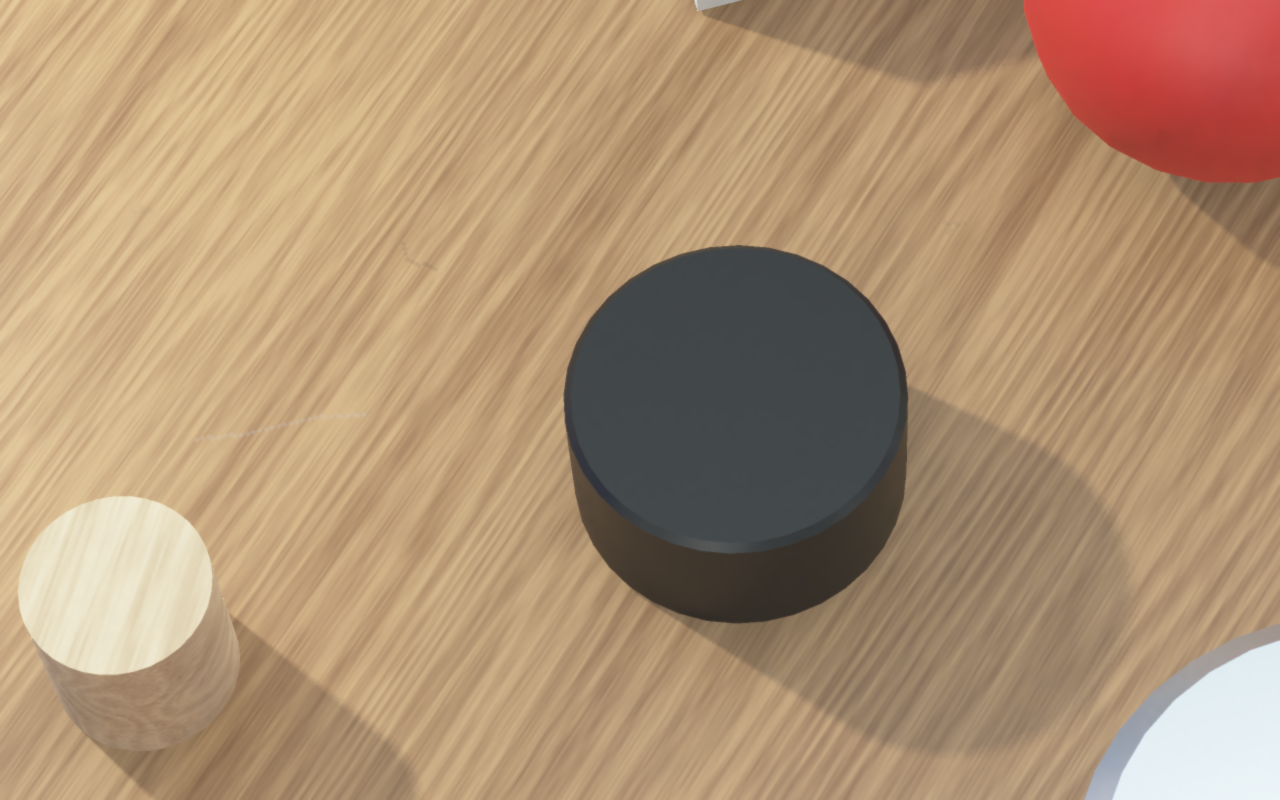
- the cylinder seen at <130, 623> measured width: 2.8 cm
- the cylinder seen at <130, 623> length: 4.0 cm
